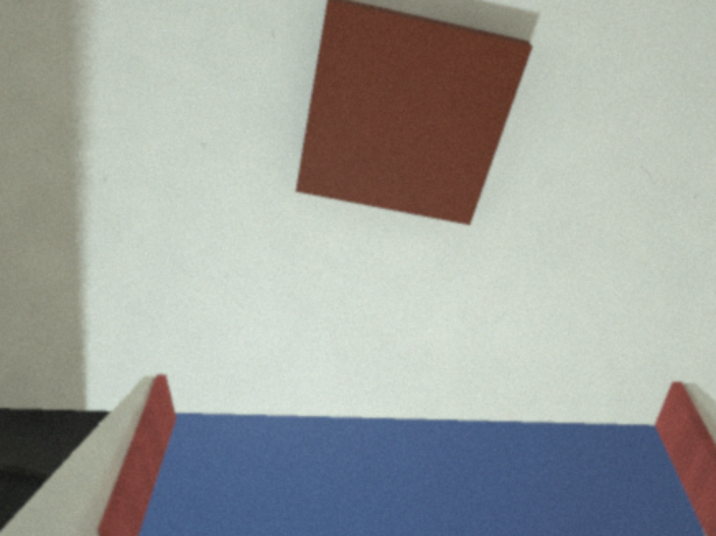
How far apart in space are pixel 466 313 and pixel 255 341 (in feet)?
0.364

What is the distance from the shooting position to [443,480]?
144.5cm

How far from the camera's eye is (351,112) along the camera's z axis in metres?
0.263

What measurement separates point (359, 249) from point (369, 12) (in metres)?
0.108

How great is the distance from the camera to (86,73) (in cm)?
26.5

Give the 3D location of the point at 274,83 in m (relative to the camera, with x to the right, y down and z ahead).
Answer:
(-0.034, -0.075, 0.266)

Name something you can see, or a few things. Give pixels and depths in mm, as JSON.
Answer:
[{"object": "tile", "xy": [407, 110], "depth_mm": 262}]

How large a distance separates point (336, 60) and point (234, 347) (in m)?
0.163

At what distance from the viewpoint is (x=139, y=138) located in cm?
28.0

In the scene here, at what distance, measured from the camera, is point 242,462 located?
1420 mm

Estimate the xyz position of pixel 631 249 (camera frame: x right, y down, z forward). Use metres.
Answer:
(0.129, -0.009, 0.306)

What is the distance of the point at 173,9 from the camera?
0.251 m

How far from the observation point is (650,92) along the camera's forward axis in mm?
266

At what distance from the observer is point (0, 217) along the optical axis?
302mm

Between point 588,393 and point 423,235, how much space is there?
140mm
